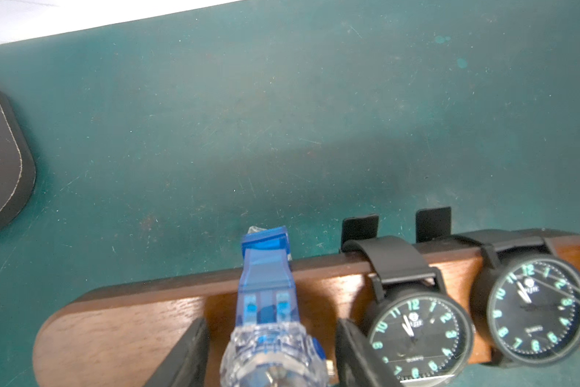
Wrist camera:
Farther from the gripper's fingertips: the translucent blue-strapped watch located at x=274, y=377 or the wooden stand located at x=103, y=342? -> the wooden stand
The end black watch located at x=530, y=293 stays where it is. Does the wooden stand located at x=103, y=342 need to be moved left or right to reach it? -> right
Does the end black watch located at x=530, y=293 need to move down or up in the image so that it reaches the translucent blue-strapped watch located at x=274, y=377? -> down
